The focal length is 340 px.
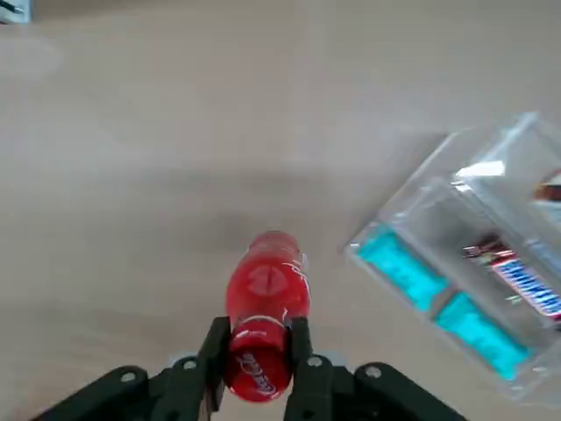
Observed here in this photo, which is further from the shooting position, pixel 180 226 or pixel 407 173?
pixel 180 226

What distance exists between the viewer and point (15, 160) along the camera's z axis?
56.5cm

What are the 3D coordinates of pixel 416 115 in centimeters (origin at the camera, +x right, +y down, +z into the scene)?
(18.4, -13.1, 45.9)

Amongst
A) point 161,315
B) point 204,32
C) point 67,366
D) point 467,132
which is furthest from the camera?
point 67,366

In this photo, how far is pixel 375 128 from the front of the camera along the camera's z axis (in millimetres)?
469

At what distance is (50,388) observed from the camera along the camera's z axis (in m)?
0.614

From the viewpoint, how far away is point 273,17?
1.548ft

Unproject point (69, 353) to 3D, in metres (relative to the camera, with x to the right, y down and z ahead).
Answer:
(-0.377, 0.251, 0.598)

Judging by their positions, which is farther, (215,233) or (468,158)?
(215,233)

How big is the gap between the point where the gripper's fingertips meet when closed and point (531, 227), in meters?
0.296

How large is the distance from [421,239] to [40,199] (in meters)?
0.609

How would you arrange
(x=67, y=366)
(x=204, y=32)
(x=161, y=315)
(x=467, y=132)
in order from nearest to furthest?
(x=467, y=132) < (x=204, y=32) < (x=161, y=315) < (x=67, y=366)

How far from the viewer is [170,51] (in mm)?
501

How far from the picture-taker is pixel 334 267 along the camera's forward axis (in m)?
0.504

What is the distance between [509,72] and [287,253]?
42.2 cm

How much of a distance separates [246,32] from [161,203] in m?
0.283

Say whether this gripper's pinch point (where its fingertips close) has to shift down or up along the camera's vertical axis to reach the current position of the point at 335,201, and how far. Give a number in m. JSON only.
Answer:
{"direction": "up", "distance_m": 0.070}

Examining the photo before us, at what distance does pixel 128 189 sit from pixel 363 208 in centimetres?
36.6

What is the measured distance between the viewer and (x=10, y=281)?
59.7 centimetres

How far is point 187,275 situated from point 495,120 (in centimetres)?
49.8

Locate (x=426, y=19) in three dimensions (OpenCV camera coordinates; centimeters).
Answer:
(19.0, -25.3, 44.2)

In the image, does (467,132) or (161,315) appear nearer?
(467,132)

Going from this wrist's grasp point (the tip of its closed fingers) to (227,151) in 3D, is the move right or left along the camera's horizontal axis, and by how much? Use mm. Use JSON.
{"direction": "left", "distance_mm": 72}

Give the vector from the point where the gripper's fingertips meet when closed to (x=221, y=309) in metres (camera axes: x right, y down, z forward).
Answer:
(-0.088, 0.101, 0.387)

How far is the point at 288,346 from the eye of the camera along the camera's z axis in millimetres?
137

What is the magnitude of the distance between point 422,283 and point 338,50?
1.104 ft

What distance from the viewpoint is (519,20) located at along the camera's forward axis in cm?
42.6
